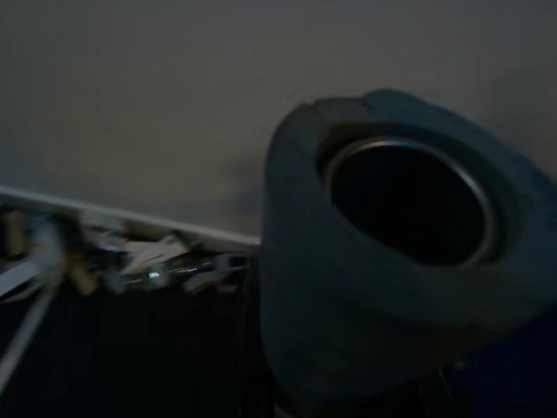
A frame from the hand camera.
Prompt: Please report the distance between the lens and the point at (x=334, y=159). (in inches)
Response: 2.3 inches.

Prompt: From where this photo was taken, how far away is the point at (x=464, y=278) (inches)?
Response: 1.7 inches.

Prompt: What's the z-distance of the point at (x=212, y=266) from the camera (inches)?
Response: 21.2 inches.

